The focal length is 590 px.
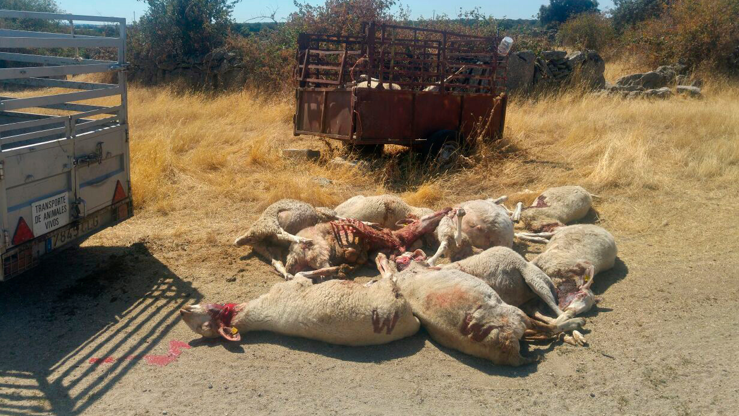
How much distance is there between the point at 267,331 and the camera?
480 cm

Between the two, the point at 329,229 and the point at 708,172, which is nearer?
the point at 329,229

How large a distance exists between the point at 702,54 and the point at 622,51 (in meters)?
3.58

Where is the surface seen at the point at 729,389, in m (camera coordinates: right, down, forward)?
(2.40, 1.22, 3.98)

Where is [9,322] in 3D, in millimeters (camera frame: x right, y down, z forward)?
(-2975, 943, 4832)

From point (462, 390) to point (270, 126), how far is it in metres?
10.5

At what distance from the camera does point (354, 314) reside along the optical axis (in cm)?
447

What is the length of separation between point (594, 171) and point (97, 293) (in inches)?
283

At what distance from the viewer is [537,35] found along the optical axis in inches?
1065

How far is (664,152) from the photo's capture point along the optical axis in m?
10.1

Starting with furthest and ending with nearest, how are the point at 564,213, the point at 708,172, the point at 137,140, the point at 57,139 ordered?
the point at 137,140 → the point at 708,172 → the point at 564,213 → the point at 57,139

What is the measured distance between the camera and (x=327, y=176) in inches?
374

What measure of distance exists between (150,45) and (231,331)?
19907 mm

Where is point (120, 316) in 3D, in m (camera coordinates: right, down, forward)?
(-2.14, 0.93, 5.03)

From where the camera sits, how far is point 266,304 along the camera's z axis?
187 inches

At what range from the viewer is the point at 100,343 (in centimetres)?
454

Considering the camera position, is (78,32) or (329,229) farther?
(78,32)

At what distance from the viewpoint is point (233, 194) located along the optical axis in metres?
8.46

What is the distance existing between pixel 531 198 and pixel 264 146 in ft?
16.8

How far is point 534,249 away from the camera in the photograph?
6.74 m

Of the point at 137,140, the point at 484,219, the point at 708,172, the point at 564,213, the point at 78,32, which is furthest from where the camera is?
the point at 78,32

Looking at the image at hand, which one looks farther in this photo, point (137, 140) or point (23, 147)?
point (137, 140)

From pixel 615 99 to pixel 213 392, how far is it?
43.6 feet
